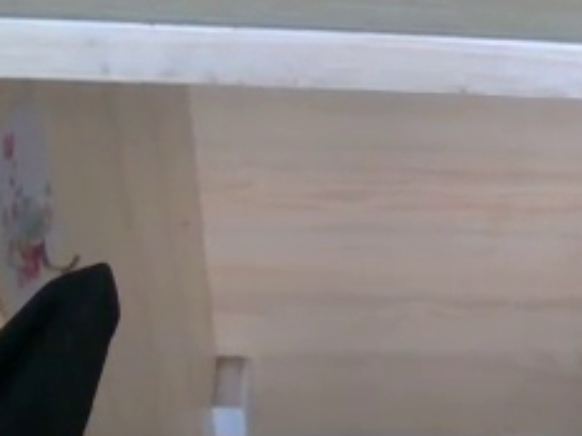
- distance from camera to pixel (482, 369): 42.3 inches
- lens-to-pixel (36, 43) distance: 10.1 inches
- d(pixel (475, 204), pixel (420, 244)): 3.2 inches
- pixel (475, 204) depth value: 35.0 inches
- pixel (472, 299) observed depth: 38.8 inches
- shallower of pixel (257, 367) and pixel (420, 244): pixel (420, 244)
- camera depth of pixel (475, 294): 38.6 inches
